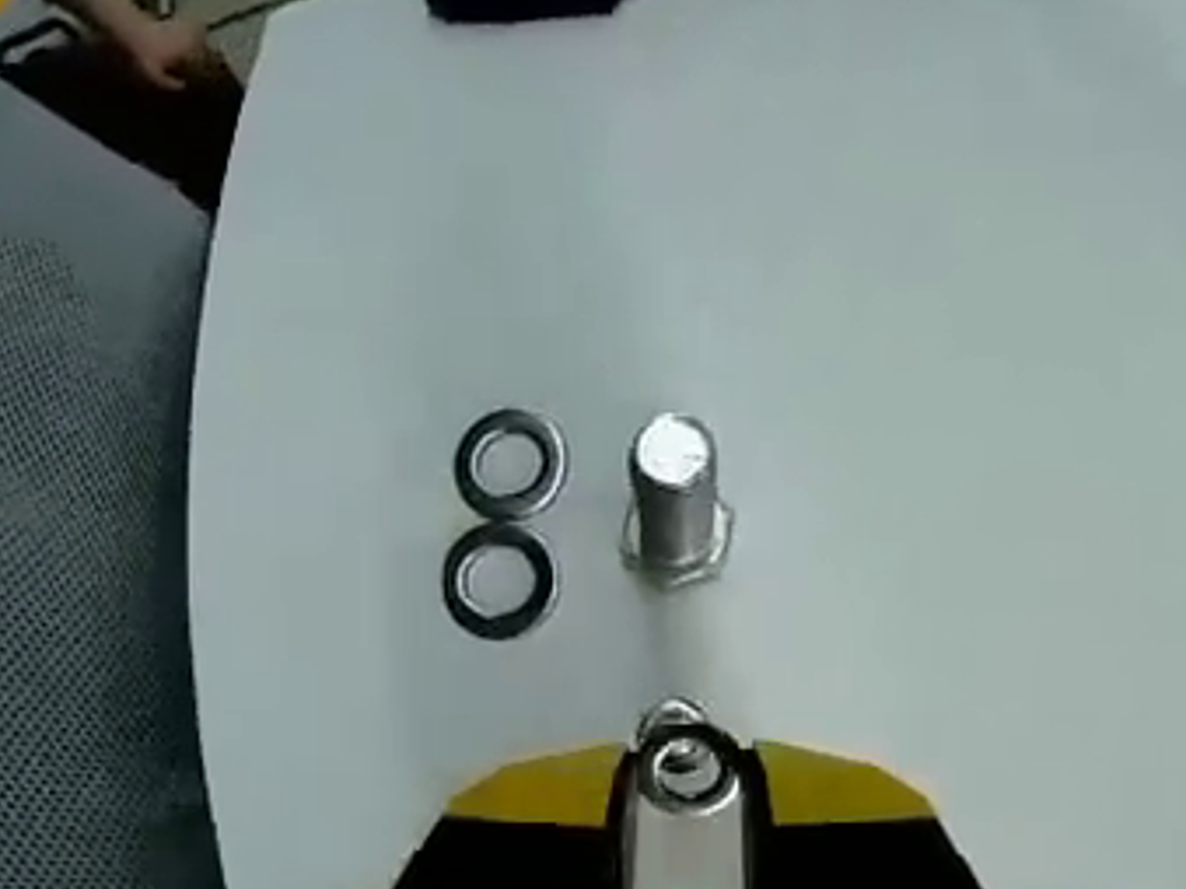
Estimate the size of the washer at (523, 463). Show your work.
Real span ≈ 3.5 cm
Endpoints: (456, 463), (565, 463)
Span in the image = 565 − 456 = 109 px
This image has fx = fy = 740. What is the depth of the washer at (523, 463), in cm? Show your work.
Distance = focal length × real span ÷ span in the image = 740 × 3.5 ÷ 109 = 23.8 cm
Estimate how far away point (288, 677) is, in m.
0.201
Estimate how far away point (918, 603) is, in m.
0.207
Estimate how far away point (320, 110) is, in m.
0.318
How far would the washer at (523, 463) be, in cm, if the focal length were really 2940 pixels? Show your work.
Distance = focal length × real span ÷ span in the image = 2940 × 3.5 ÷ 109 = 94.4 cm
